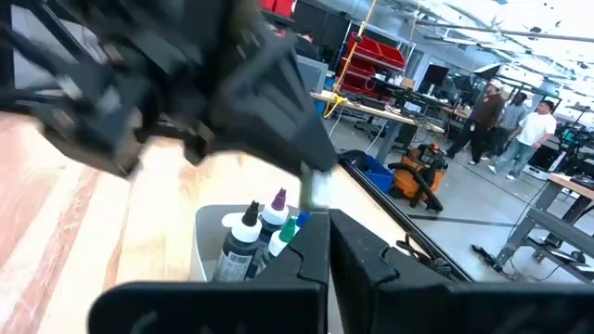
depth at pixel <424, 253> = 51.4 cm
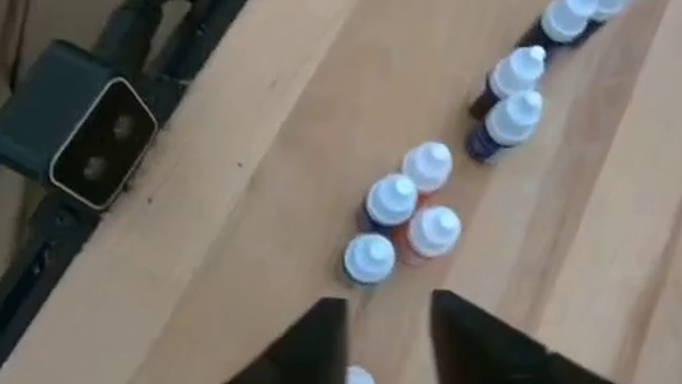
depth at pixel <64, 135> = 15.4 cm
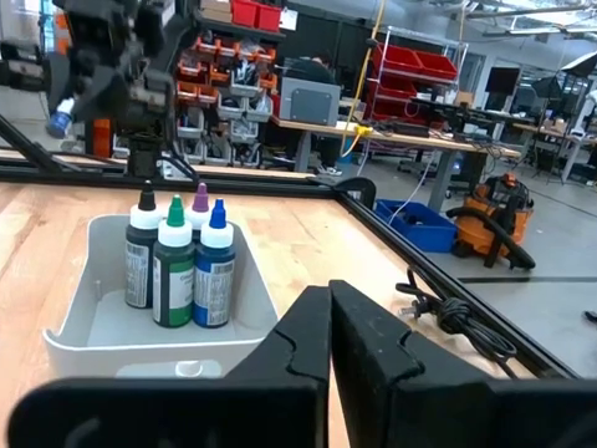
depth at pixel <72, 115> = 40.3 cm
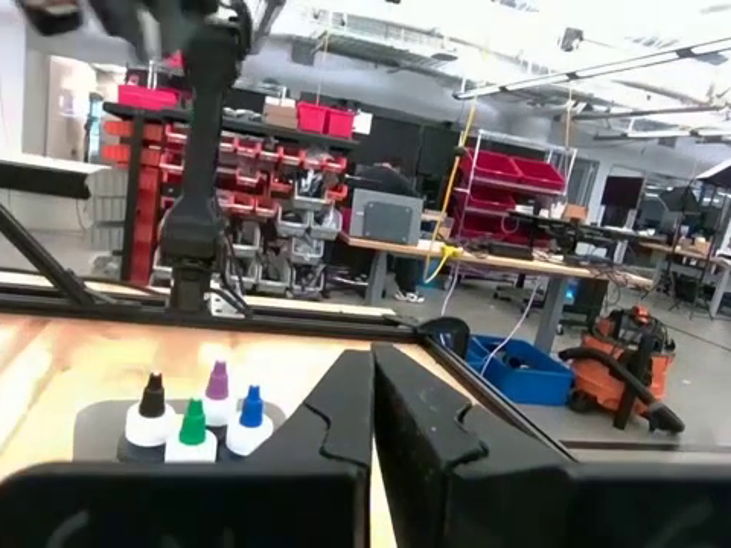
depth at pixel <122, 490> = 3.2 cm
